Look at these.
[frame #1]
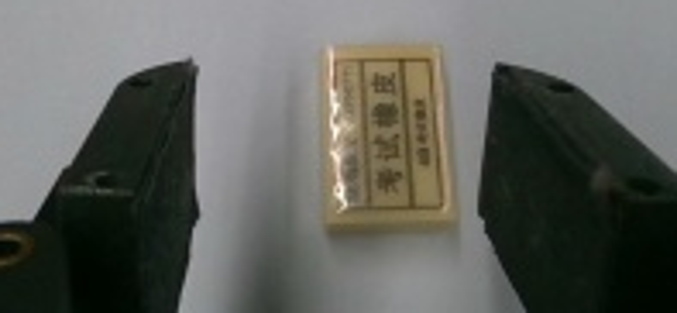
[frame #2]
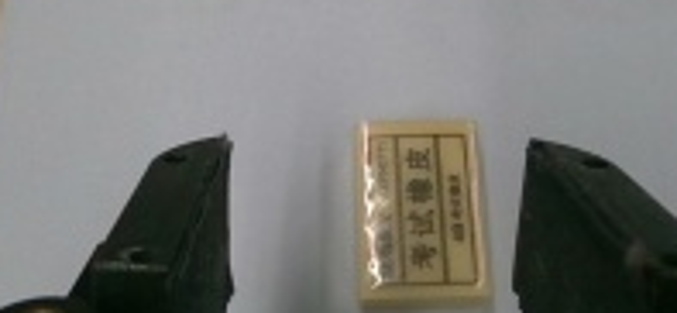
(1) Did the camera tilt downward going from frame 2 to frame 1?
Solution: yes
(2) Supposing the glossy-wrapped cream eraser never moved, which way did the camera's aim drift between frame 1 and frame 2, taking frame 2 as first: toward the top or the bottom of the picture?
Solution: the bottom
